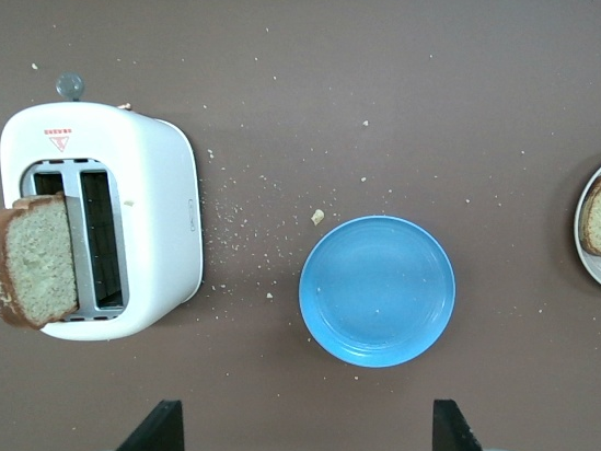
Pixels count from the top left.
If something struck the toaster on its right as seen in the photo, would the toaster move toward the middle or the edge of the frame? The edge.
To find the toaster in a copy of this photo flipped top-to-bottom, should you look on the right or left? Left.
